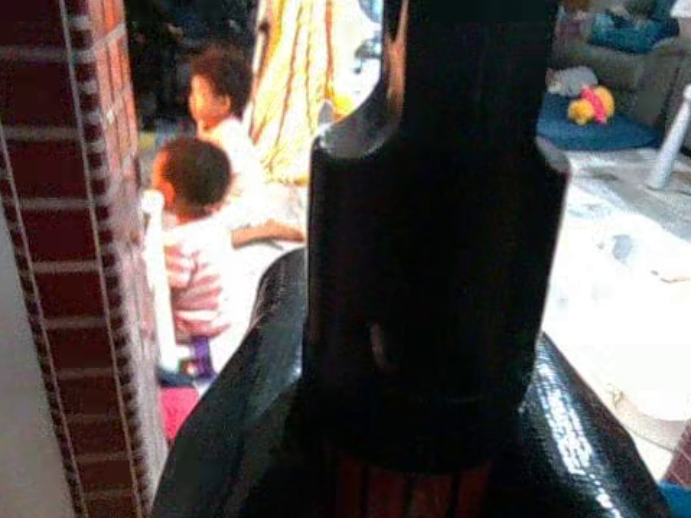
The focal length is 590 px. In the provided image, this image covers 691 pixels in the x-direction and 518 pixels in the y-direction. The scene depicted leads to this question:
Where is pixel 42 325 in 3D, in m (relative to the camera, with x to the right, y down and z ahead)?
(-0.236, 0.052, 0.455)

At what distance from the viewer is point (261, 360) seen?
66 millimetres

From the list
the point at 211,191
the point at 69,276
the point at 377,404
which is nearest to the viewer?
the point at 377,404

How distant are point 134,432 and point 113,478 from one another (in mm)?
63

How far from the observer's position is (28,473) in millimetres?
536

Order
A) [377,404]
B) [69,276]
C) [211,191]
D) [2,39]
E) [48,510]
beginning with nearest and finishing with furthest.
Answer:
[377,404], [2,39], [69,276], [48,510], [211,191]

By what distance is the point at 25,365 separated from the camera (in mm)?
472

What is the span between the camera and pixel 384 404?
0.185 feet

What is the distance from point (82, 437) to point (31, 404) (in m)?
0.054

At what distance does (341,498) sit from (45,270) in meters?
0.432

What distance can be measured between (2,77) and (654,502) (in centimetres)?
41.1

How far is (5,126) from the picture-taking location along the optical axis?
37.7 centimetres

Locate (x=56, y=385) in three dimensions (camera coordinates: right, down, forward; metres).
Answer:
(-0.240, 0.106, 0.485)

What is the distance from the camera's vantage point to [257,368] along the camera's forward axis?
6.5 centimetres

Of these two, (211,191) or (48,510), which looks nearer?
(48,510)

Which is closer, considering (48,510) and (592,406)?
(592,406)

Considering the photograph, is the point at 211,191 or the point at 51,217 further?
the point at 211,191

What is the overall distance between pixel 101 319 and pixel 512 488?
0.454m

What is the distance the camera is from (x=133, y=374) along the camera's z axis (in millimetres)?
495

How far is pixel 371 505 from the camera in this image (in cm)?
6.1

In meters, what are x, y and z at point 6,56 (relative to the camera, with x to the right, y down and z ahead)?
(-0.204, -0.121, 0.355)

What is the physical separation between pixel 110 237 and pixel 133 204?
0.090 metres

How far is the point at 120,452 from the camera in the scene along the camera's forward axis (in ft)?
1.749
